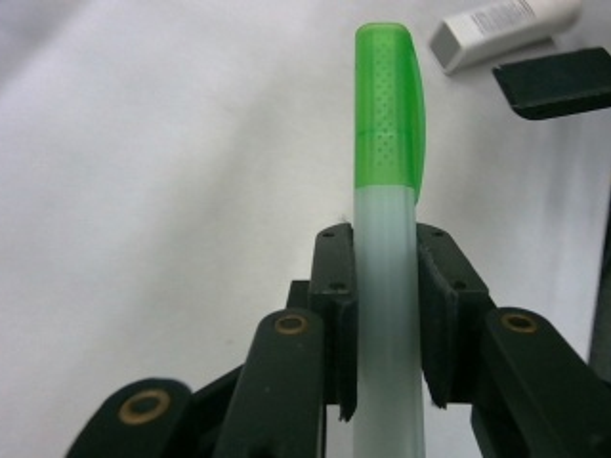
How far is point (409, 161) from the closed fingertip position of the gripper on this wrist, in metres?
0.027

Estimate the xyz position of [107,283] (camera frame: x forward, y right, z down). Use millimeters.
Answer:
(143, -65, 18)

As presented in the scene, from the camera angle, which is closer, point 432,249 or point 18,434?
point 432,249

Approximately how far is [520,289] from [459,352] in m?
0.124

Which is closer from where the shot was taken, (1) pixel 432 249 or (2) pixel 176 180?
(1) pixel 432 249

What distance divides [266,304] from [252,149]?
0.204ft

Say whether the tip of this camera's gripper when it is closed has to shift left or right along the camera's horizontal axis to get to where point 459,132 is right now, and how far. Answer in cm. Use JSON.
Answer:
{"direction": "right", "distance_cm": 5.4}

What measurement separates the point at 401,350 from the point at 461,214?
0.375ft

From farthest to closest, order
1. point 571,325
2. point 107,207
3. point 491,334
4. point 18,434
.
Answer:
point 571,325 > point 107,207 > point 18,434 > point 491,334

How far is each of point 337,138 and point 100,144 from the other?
9.1cm

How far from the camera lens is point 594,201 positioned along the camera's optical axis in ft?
0.656

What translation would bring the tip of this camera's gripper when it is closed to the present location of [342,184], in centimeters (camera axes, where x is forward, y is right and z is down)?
(6.2, -0.5, -2.5)

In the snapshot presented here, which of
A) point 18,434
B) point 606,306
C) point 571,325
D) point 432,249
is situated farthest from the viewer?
point 606,306

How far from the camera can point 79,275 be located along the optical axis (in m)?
0.143

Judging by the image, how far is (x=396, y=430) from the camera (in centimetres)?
8.0

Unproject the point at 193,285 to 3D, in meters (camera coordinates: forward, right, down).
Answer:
(0.149, -0.038, 0.020)

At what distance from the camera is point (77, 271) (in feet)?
0.468

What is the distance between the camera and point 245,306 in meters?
0.150

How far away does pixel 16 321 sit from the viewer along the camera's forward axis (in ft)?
0.443

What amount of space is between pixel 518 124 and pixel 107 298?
7.93 inches

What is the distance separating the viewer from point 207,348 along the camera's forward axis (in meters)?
0.143

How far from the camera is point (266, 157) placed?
0.170 meters

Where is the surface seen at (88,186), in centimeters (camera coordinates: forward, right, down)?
(15.2, -7.6, -1.5)

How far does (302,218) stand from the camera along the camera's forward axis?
0.165 metres

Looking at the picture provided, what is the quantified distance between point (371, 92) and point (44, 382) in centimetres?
12.8

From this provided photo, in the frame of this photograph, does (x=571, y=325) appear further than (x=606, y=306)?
No

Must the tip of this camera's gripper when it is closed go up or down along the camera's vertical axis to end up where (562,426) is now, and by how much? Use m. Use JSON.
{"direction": "down", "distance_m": 0.016}
